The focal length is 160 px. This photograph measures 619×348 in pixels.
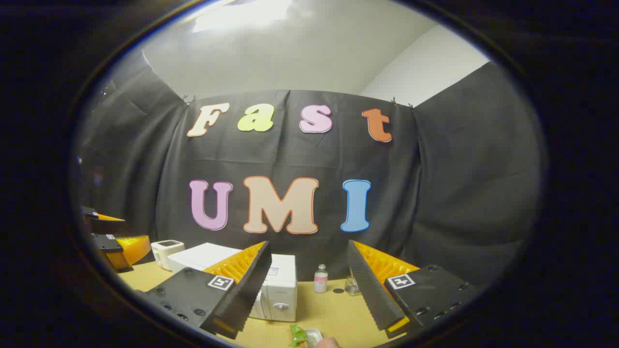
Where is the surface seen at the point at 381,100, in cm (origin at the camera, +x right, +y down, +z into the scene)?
(52.7, -63.9, 92.1)

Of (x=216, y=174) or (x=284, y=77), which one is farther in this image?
(x=284, y=77)

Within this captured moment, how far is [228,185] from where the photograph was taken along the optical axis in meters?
0.719

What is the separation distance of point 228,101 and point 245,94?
130 millimetres

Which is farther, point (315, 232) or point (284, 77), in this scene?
point (284, 77)

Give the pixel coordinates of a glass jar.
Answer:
[353,285]

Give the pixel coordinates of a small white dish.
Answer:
[313,335]

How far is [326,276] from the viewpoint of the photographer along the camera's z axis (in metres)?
0.586

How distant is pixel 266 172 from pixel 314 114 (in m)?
0.496

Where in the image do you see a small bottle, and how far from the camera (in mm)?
[320, 278], 573 mm

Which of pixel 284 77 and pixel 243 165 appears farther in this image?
pixel 284 77

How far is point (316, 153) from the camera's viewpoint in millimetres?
830

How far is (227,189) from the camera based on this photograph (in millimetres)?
714

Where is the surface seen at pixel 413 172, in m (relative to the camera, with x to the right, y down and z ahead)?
(0.648, -0.031, 0.808)

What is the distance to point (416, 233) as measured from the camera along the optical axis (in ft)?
2.339

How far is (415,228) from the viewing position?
0.735 meters

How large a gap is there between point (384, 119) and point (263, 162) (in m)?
0.823

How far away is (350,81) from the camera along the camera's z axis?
5.716 ft

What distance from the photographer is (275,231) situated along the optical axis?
2.396 ft

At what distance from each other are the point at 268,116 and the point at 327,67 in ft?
4.618
